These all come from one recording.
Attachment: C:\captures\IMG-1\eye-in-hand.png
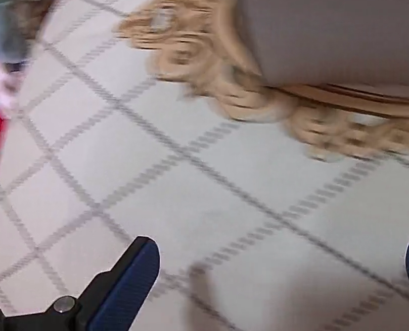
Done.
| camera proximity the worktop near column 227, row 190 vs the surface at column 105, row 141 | the worktop near column 227, row 190 |
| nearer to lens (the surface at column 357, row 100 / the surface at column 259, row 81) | the surface at column 357, row 100 |
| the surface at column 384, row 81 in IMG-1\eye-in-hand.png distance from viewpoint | 14.1 centimetres |
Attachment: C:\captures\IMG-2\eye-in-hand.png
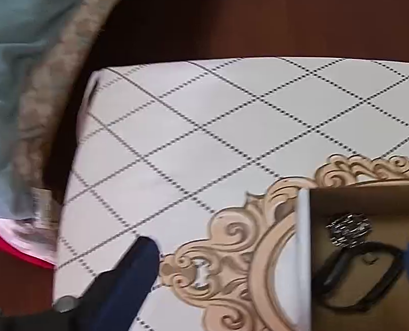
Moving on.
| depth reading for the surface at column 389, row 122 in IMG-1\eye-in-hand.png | 13.9 centimetres |
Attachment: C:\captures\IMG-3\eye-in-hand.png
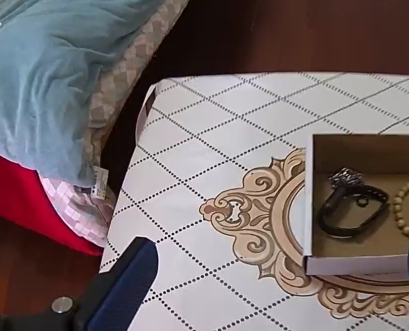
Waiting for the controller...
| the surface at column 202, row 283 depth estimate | 29.8 centimetres |
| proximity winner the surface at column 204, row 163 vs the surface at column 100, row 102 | the surface at column 204, row 163 |
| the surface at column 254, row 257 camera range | 29.9 centimetres |
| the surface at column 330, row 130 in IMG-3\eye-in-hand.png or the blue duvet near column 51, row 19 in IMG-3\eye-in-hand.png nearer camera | the surface at column 330, row 130 in IMG-3\eye-in-hand.png |
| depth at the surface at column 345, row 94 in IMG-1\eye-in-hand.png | 15.1 centimetres |
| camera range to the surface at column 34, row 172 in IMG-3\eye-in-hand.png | 45.2 centimetres |
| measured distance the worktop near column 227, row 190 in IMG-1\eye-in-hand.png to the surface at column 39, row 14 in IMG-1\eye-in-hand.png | 43.1 centimetres |
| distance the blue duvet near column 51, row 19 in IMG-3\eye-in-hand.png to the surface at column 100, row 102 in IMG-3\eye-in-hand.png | 17.1 centimetres |
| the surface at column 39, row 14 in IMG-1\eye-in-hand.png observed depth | 38.8 centimetres |
